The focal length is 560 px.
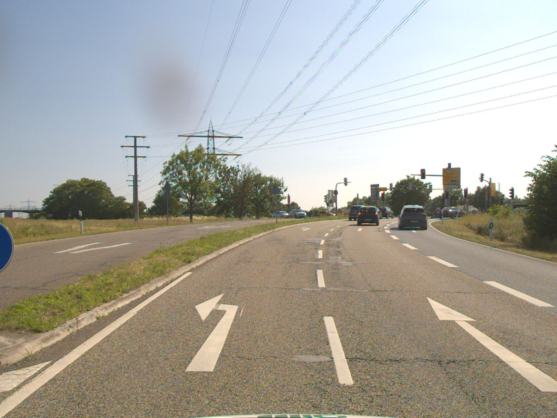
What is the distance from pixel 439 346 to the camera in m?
6.22

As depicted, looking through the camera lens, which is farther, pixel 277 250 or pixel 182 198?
pixel 182 198

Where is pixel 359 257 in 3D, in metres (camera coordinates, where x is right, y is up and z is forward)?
(2.46, -1.40, 17.14)

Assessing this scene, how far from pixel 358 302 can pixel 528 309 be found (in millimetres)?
2572

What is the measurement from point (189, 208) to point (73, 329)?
47.7 m

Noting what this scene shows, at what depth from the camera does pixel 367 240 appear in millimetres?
24885

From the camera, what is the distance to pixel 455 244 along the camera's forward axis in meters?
23.5

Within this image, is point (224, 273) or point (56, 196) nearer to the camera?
point (56, 196)

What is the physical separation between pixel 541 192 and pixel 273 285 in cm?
1824

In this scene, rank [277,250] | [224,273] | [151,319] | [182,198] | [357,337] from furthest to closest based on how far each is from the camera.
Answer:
1. [182,198]
2. [277,250]
3. [224,273]
4. [151,319]
5. [357,337]

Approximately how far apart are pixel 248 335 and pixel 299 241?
17560mm

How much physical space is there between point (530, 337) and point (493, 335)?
0.43 m

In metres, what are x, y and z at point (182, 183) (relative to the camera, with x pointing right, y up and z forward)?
(-8.76, 2.20, 51.36)

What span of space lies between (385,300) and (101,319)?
180 inches

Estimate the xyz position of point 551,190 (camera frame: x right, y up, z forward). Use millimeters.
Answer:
(11459, 763, 23754)

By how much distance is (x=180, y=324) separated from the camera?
7368 millimetres

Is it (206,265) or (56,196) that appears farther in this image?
(206,265)

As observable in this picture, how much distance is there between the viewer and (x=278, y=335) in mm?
6698

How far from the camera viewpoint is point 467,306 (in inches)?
347

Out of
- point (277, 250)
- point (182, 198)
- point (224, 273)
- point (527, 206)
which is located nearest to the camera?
point (224, 273)

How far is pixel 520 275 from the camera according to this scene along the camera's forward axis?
13.0m

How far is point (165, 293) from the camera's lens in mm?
9920

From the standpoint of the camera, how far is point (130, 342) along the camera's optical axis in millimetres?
6361
